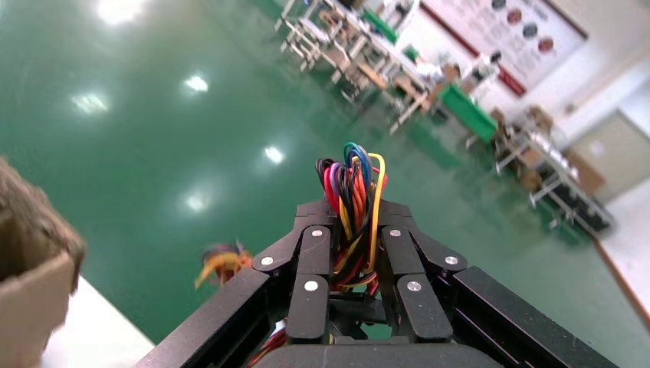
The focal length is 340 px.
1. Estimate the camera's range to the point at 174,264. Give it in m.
1.51 metres
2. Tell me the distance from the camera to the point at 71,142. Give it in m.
1.60 metres
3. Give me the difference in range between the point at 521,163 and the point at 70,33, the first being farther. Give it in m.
4.29 metres
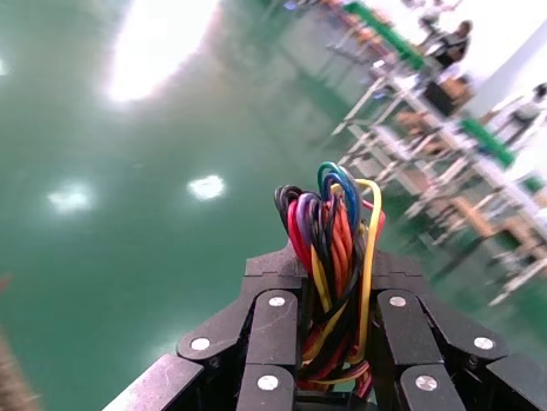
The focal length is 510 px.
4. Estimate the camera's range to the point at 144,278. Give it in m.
2.05 metres
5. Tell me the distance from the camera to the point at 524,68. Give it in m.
6.21 metres
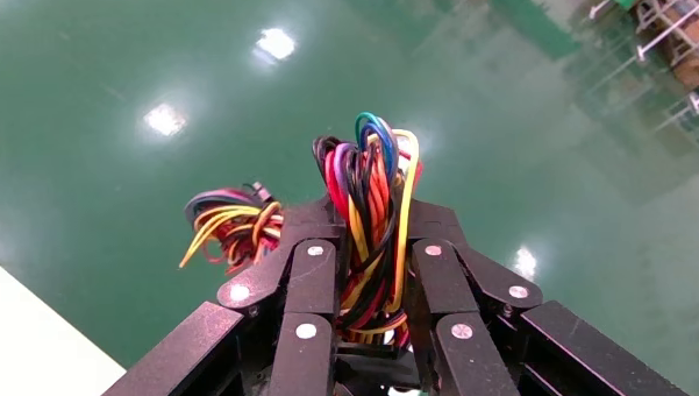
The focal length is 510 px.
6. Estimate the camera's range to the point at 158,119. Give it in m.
1.66 metres
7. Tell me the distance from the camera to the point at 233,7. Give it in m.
2.23 metres
